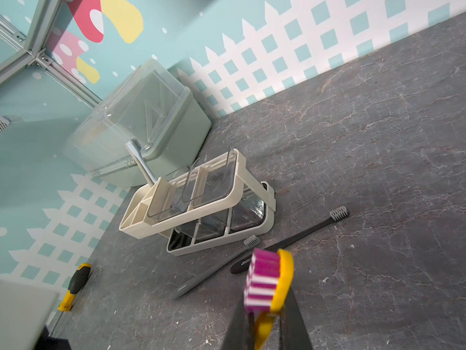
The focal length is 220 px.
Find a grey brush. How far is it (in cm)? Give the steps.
Location: (133, 146)
Edge pixels: (129, 140), (153, 184)
Size in pixels = sqrt((153 - 129)^2 + (184 - 140)^2) = 50 px
Real size: about 7.8 cm
Distance from the camera = focal length * real size / size in pixels = 220 * 7.8 / 50 = 34.3 cm
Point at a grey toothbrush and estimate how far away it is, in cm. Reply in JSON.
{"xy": [180, 291], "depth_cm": 35.4}
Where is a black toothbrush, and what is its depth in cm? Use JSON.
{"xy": [338, 213], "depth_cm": 26.6}
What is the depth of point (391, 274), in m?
0.214
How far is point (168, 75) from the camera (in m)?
0.539
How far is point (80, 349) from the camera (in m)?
0.430
